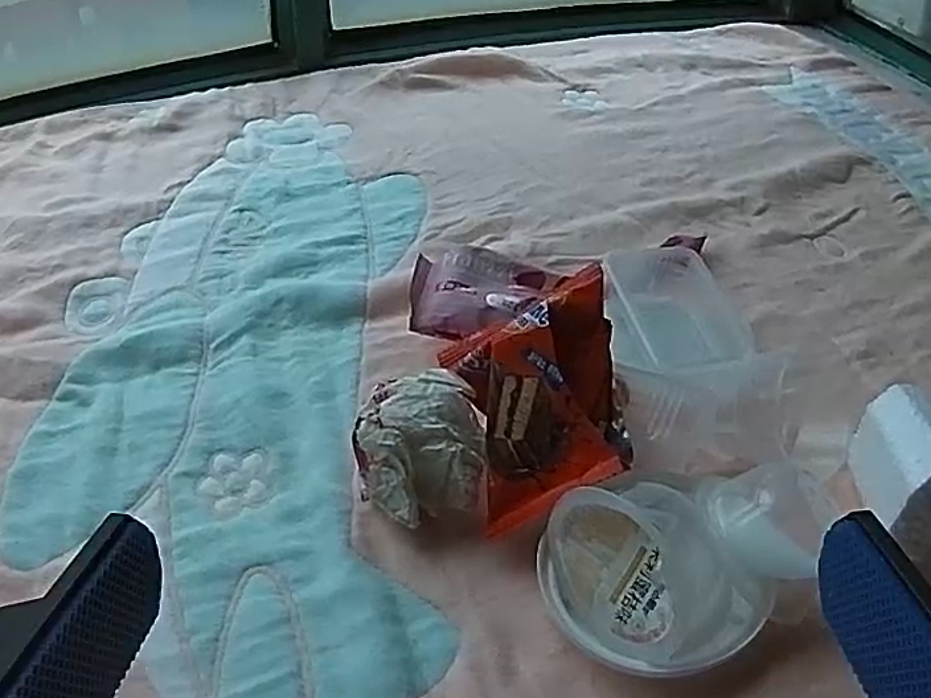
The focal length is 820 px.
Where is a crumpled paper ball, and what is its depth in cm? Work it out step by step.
Position in the image: (418, 462)
Edge pixels: (412, 374), (428, 520)
Size in pixels = √((428 − 412)² + (520 − 374)²) = 147 px
True size ≈ 6.1 cm
Distance from the camera = focal length × true size / size in pixels = 820 × 6.1 / 147 = 34.0 cm
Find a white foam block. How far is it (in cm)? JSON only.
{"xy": [906, 471], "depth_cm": 29.1}
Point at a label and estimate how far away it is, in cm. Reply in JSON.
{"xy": [651, 588], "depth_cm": 26.8}
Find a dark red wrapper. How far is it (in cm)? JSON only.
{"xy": [471, 286], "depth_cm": 43.4}
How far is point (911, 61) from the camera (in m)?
0.84
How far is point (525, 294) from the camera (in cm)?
44.0
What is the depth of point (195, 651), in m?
0.28
